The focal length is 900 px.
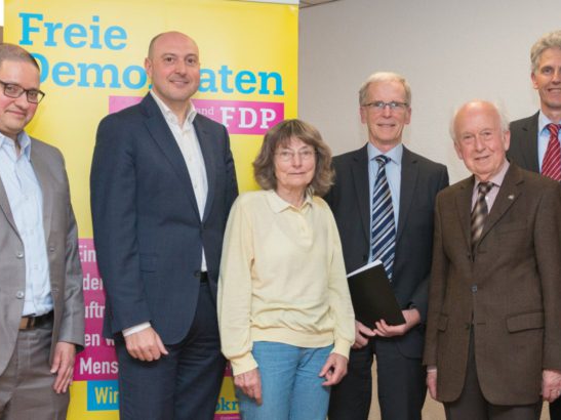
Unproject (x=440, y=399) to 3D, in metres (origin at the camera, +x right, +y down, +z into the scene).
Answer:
(0.56, 0.67, 3.13)

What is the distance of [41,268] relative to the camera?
3.06 metres

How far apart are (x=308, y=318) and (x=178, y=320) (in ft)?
1.49

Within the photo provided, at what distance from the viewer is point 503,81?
18.5 ft

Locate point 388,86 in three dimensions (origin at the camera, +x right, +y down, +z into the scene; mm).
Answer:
(425, -490, 3523)

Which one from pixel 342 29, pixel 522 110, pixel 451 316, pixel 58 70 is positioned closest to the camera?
pixel 451 316

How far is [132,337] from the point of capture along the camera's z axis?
123 inches

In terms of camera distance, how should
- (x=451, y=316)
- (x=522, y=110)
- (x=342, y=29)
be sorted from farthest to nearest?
(x=342, y=29) → (x=522, y=110) → (x=451, y=316)

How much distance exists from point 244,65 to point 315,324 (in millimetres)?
1298

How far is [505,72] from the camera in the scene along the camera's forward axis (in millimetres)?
5608

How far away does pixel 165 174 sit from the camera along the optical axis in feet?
10.6

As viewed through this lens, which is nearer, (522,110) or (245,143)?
(245,143)

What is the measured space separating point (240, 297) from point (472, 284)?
2.61ft

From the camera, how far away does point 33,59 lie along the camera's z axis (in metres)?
3.14

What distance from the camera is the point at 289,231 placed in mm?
3144

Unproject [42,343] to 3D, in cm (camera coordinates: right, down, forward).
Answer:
(-78, 44, 306)

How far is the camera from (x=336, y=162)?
3.58m

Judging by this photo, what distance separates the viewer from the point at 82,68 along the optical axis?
3756 mm

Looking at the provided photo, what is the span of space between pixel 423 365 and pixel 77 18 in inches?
77.4

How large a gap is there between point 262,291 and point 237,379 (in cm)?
31

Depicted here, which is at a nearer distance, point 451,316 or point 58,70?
point 451,316

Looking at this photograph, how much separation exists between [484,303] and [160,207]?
1182mm

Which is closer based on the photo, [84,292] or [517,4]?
[84,292]
